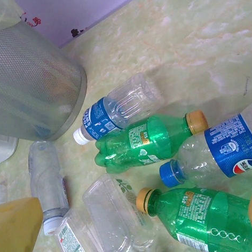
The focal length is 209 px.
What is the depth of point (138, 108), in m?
0.300
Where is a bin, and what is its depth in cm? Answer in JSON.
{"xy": [22, 86], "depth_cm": 34.8}
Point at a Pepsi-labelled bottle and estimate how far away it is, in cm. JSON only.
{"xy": [235, 145], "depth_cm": 19.5}
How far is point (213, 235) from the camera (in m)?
0.180
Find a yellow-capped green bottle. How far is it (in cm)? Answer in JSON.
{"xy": [209, 217], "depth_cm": 18.6}
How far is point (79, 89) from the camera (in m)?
0.441
